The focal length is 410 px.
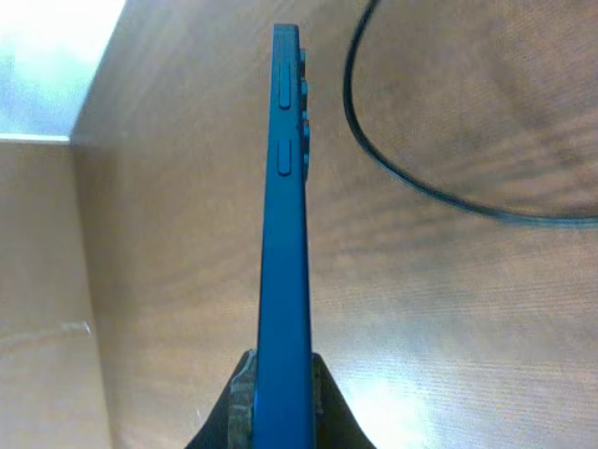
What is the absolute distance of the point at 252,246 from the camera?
1.151ft

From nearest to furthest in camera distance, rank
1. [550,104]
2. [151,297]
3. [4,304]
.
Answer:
[550,104], [151,297], [4,304]

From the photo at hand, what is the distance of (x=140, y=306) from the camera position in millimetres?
607

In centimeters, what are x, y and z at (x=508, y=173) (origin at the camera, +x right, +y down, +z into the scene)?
(9.4, -2.3, 18.2)

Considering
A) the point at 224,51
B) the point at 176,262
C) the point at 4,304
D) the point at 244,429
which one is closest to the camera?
the point at 244,429

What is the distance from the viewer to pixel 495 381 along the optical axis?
194 millimetres

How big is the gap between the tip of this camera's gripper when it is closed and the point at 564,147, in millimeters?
146

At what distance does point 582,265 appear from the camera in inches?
6.42

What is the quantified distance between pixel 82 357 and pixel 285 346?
90.6cm

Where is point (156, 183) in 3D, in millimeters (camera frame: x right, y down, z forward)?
(-184, -52, 516)

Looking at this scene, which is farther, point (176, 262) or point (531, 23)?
point (176, 262)

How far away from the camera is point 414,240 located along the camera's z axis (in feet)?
0.732

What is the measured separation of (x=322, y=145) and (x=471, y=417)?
181mm

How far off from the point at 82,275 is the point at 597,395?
2.956 feet

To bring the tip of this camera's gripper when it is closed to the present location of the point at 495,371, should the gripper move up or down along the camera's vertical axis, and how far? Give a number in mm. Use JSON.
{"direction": "down", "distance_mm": 35}

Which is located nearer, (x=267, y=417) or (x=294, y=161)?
(x=267, y=417)

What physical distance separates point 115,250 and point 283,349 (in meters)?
0.702

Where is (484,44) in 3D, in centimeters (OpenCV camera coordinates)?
(8.5, -8.3, 18.7)

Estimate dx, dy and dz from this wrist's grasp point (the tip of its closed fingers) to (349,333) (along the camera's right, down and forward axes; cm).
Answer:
(3.5, 3.7, 17.2)

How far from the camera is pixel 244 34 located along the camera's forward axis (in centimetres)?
33.7

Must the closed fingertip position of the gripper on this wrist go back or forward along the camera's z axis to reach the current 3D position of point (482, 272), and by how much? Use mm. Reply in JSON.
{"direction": "forward", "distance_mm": 100}

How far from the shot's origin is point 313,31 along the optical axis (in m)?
0.273

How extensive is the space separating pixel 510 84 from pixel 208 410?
42.2 cm

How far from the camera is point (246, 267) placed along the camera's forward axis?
361mm

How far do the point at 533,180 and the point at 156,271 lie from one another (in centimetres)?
47.4

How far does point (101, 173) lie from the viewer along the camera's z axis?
2.394ft
